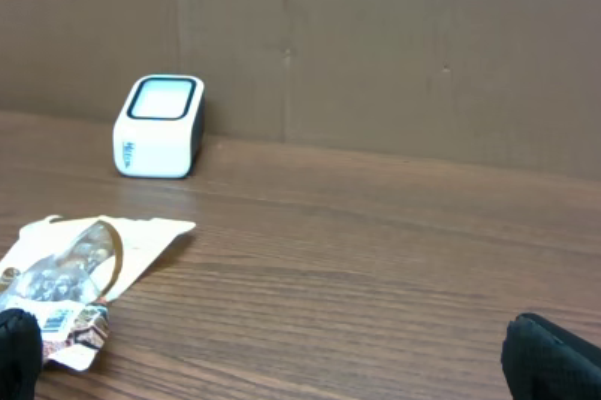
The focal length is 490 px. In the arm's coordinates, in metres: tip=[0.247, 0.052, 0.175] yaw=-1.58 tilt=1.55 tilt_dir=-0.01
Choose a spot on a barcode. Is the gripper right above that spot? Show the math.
Barcode: at (56, 323)
Where the gripper would land: below the image
Error right in the image ≈ -0.136 m
Error up in the image ≈ 0.156 m
Image right, in the arm's axes = (cos(yaw), sin(yaw)) = (cos(-1.58), sin(-1.58)) = (-0.009, -1.000)
Image up, in the arm's axes = (-sin(yaw), cos(yaw)) = (1.000, -0.009)
Move = error right × image right + error up × image up = -0.136 × (-0.009, -1.000) + 0.156 × (1.000, -0.009) = (0.157, 0.135) m
New position = tip + move = (0.247, 0.052) + (0.157, 0.135) = (0.404, 0.187) m
Distance to move = √(0.157² + 0.135²) = 0.207 m
Lined up (within 0.02 m)? 0.207 ≥ 0.02, so no
